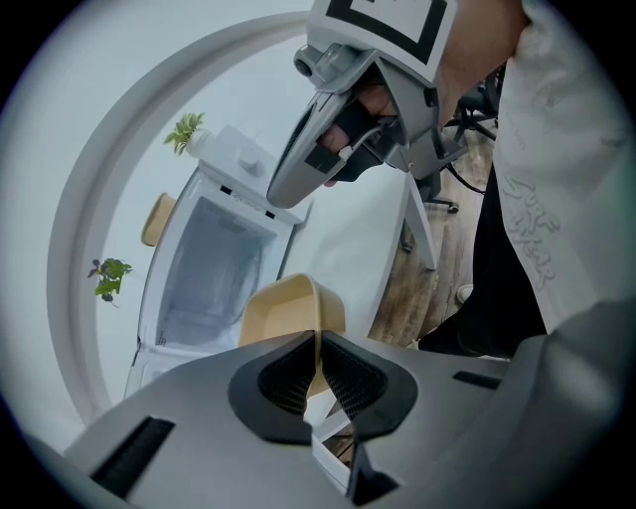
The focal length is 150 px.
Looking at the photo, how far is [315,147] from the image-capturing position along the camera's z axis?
8.1 cm

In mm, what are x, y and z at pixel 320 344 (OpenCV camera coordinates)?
(3, 68, 106)

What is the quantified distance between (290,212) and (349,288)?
0.660 feet

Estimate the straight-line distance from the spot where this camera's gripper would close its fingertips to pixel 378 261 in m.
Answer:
0.124

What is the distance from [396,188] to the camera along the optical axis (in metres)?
0.212

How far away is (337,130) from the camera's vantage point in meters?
0.077

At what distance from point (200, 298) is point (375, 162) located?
1.926ft

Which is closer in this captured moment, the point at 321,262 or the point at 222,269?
the point at 321,262

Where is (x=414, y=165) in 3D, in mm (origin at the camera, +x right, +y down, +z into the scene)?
(81, -75, 100)

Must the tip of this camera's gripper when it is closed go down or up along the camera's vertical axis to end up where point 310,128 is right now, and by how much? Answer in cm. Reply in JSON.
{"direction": "up", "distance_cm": 13.0}

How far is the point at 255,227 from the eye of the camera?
31.6 cm

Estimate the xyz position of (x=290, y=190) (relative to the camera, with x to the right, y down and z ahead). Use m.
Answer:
(-0.021, -0.054, 0.115)

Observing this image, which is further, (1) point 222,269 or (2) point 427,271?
(2) point 427,271

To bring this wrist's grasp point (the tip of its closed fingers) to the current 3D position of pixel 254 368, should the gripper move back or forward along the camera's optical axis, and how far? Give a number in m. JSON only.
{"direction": "back", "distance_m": 0.057}

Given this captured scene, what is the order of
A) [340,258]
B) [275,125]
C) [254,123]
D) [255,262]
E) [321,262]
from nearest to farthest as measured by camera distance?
[340,258]
[321,262]
[255,262]
[254,123]
[275,125]

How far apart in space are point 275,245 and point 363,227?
7.66 inches

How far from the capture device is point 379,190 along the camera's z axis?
235mm

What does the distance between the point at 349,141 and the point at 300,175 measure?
0.134 feet

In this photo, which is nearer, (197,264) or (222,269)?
(197,264)

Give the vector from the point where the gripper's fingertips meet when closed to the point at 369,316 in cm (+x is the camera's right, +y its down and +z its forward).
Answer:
(6.0, 2.6, 7.3)

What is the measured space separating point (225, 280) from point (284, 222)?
0.326m

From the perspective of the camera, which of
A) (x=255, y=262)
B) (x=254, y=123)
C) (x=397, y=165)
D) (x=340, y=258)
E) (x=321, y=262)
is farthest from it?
(x=254, y=123)

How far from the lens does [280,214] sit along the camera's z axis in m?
0.319

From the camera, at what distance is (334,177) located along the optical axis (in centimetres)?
14.8

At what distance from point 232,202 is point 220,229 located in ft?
0.719

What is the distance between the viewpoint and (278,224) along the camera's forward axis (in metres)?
0.330

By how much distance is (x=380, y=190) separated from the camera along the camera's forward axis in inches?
9.21
